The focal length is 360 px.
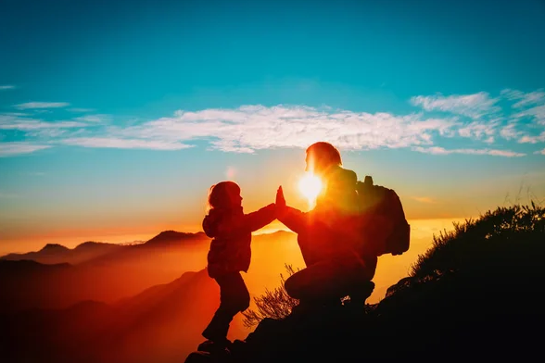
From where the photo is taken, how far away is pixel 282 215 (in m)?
6.24

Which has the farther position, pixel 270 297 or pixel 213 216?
pixel 270 297

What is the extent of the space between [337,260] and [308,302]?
83cm

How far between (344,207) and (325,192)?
1.32 feet

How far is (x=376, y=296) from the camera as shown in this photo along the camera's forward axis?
763 centimetres

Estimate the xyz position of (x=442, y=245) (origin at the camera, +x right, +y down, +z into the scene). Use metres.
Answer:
(4.55, 1.73, 9.65)

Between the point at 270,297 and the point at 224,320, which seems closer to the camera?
the point at 224,320

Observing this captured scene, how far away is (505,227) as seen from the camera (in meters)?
8.31

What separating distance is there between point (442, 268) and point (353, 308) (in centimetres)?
235

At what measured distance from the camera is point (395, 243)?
19.5ft

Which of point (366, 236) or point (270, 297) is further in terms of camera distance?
point (270, 297)

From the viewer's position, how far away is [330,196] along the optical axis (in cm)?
583

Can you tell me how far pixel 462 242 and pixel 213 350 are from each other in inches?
252

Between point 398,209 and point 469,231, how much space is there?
4.74 m

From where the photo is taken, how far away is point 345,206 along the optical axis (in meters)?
5.73

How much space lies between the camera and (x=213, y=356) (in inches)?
211

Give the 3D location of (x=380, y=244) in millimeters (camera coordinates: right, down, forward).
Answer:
(1754, 1019, 5857)

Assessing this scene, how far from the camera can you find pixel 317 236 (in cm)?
604

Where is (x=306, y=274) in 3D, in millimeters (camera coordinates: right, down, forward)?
(536, 1478, 5717)

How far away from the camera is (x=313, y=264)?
19.5 feet

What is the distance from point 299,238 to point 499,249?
3626mm
